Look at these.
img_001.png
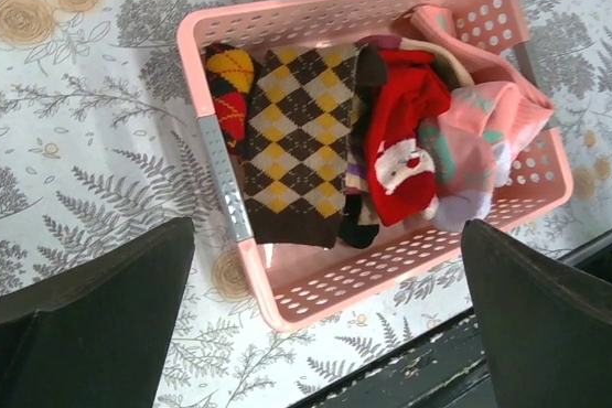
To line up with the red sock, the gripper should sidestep right.
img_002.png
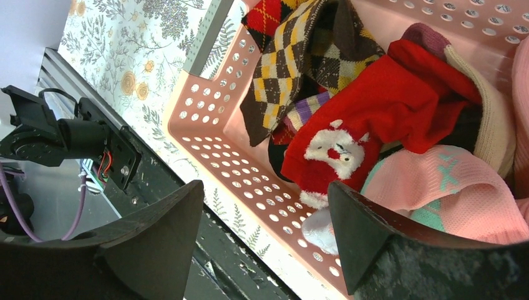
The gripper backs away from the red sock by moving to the left.
